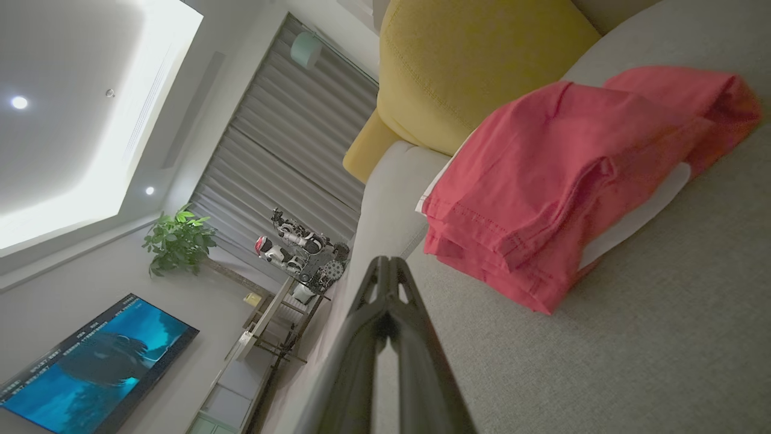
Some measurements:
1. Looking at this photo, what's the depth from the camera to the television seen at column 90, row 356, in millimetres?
about 2107 millimetres
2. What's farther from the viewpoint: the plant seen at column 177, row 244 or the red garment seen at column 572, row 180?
the plant
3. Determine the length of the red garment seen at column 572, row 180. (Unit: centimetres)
about 22.1 centimetres
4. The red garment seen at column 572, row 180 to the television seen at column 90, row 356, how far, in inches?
about 123.4 inches
